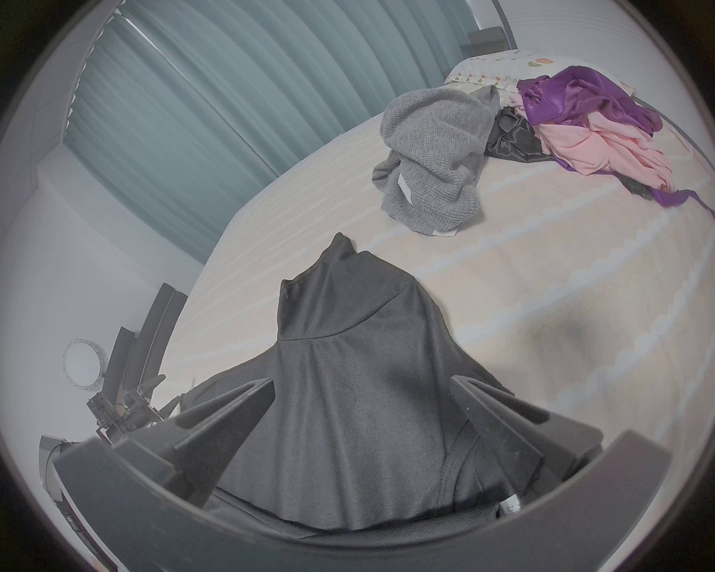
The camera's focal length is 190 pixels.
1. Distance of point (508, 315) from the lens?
0.130 m
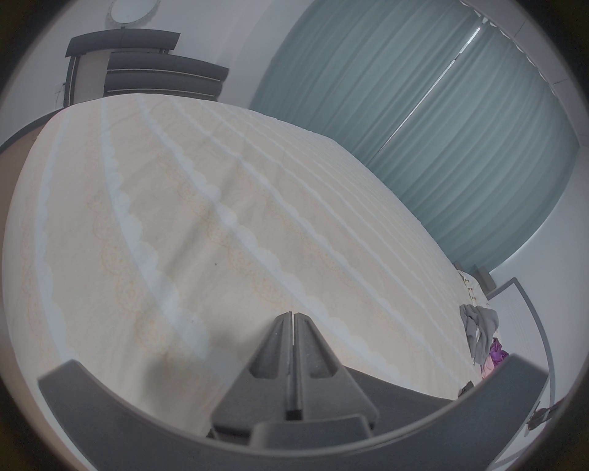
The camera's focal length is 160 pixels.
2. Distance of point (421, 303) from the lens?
0.231 m
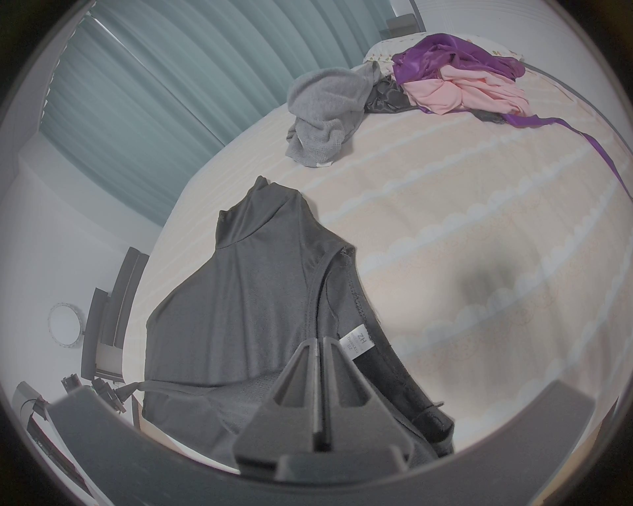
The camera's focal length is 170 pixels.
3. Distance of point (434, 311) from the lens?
0.111 m
